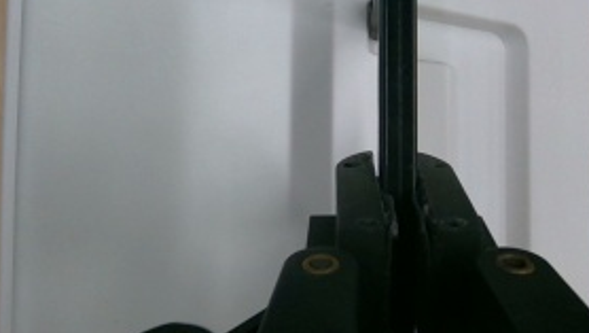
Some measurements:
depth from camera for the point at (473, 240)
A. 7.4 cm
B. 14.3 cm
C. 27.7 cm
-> A.
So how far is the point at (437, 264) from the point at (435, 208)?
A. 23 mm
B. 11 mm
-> B.
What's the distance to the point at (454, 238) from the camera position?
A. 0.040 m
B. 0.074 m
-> B.
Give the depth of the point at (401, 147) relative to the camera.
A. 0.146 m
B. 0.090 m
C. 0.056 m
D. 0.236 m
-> B.
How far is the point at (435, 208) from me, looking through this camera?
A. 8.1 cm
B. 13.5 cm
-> A.
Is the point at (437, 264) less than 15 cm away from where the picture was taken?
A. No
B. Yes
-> B.
